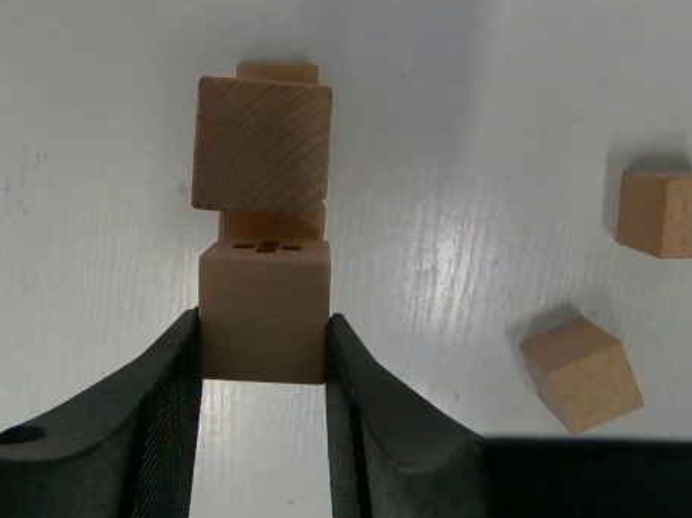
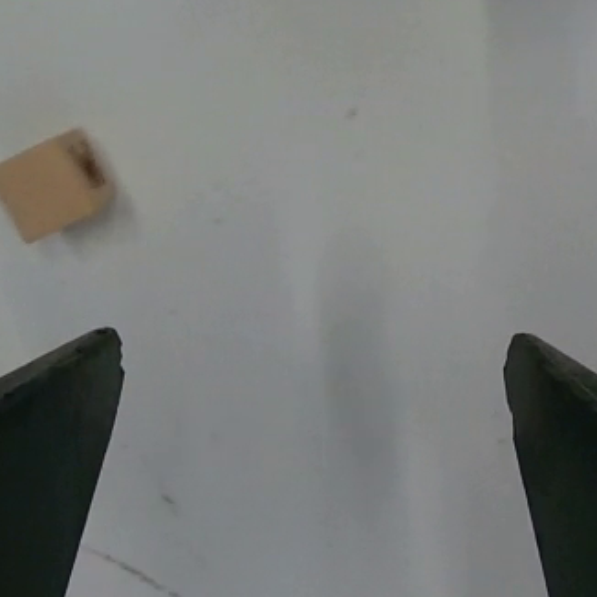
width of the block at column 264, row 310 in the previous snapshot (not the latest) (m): 0.030
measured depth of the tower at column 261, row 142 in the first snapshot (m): 0.134
